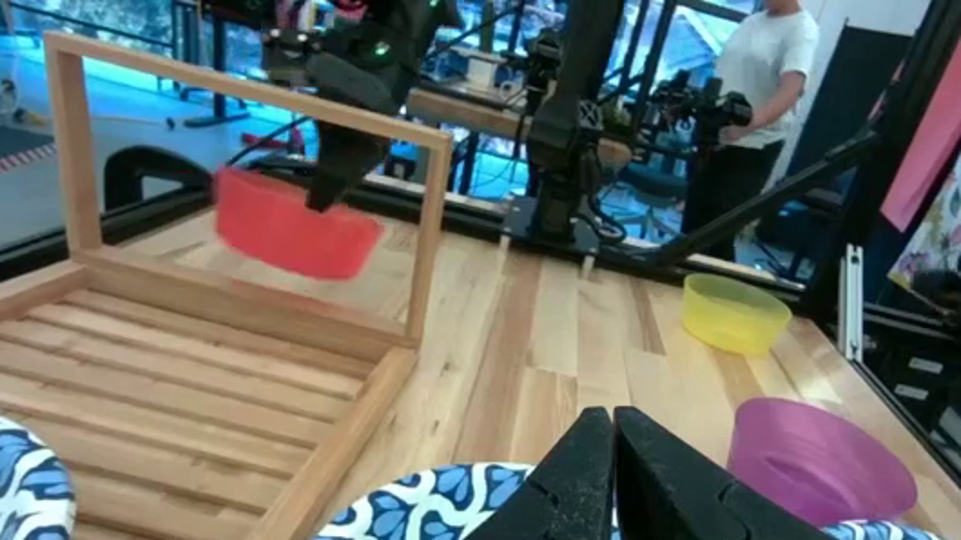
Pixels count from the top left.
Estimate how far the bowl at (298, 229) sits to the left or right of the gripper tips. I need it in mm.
202 to the left
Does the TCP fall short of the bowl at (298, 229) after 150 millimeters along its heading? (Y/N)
Y
